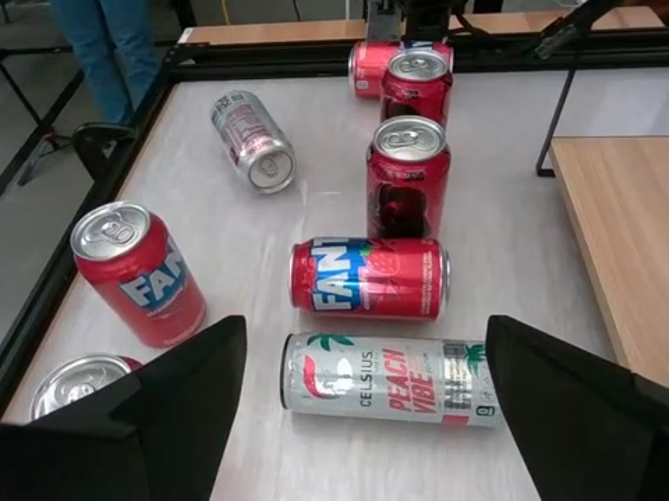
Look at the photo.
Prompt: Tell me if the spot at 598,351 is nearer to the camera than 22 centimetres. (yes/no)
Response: no

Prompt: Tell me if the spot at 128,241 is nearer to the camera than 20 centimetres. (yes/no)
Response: no

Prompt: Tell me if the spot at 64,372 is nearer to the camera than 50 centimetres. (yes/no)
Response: yes

